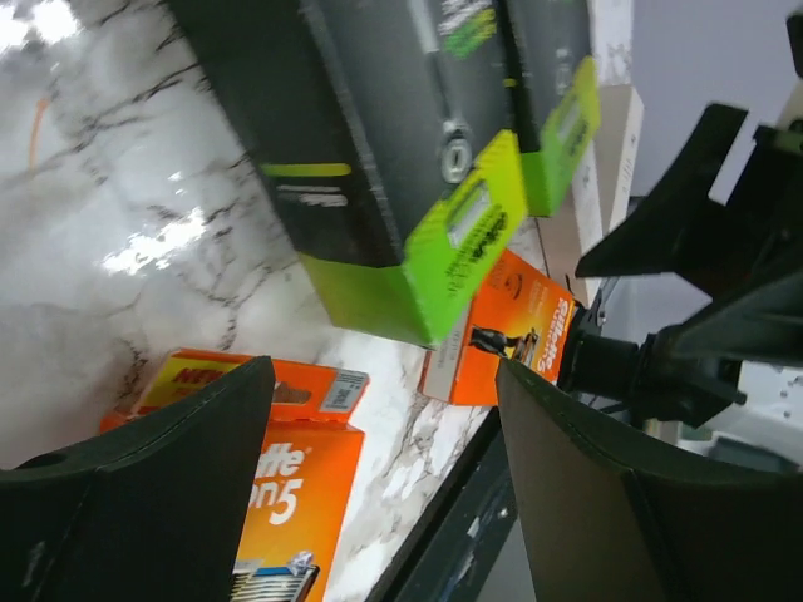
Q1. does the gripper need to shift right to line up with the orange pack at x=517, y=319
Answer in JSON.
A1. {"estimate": true}

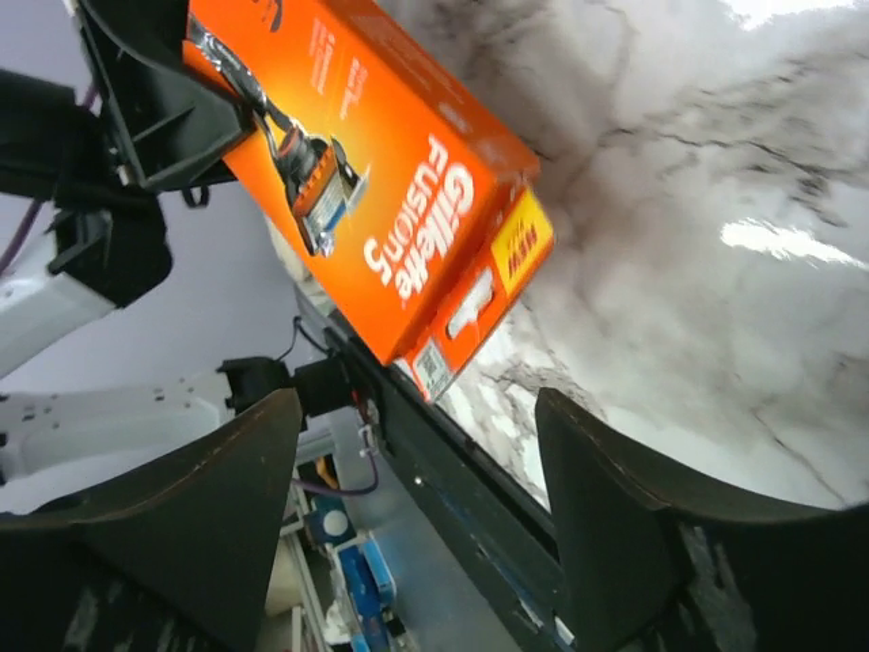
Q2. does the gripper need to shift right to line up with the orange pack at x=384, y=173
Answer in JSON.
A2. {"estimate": false}

